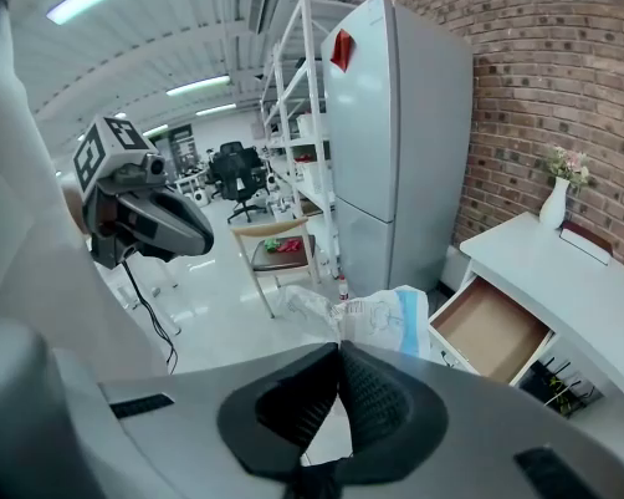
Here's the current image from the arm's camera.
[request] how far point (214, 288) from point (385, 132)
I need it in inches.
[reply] ~75.0 inches
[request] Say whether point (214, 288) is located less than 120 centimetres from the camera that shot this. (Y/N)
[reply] N
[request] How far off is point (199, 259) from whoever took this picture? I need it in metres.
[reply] ~2.311 metres
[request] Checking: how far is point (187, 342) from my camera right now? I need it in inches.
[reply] ~49.9 inches
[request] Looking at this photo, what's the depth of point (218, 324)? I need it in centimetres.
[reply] ~139.8 centimetres
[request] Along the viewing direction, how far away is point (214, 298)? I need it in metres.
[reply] ~1.662 metres
